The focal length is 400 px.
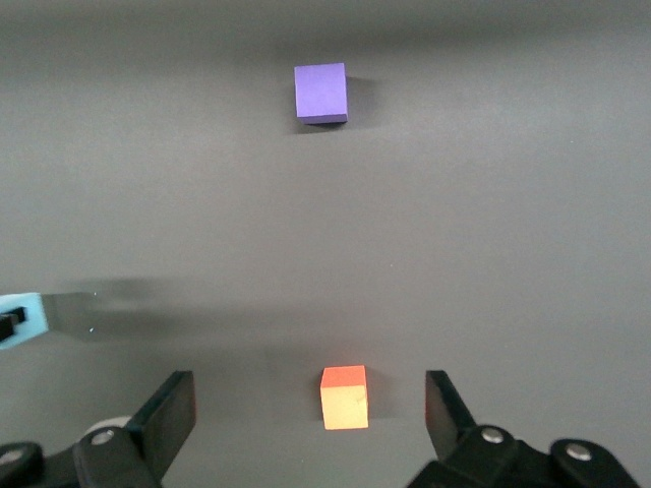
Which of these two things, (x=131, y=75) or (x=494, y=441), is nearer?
(x=494, y=441)

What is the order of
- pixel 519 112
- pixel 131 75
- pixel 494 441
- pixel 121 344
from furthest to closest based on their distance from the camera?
pixel 121 344 → pixel 131 75 → pixel 519 112 → pixel 494 441

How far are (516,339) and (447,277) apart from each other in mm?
135

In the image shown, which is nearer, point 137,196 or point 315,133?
point 315,133

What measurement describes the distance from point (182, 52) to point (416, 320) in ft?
1.646

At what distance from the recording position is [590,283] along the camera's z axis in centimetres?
53.9

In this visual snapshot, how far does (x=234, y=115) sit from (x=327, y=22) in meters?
0.175

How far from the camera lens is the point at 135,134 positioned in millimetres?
565

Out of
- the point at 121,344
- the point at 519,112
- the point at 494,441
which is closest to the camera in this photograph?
the point at 494,441

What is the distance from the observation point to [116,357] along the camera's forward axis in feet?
2.031

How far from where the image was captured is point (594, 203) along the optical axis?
1.720 ft

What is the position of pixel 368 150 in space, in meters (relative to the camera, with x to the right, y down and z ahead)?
(0.056, -0.130, 0.540)

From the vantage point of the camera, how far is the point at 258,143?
55.1cm

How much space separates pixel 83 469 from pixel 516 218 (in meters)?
0.551

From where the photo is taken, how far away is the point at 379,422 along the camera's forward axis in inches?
23.44

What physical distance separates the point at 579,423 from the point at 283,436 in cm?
44.1

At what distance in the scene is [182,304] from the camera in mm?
596

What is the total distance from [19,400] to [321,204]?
0.598m

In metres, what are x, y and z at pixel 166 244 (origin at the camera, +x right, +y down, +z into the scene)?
(-0.241, -0.002, 0.585)

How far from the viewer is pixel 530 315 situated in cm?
55.3

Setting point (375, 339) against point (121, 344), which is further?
point (121, 344)

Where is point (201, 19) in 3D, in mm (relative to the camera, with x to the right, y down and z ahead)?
(-173, -310, 535)

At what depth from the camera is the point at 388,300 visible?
567 mm
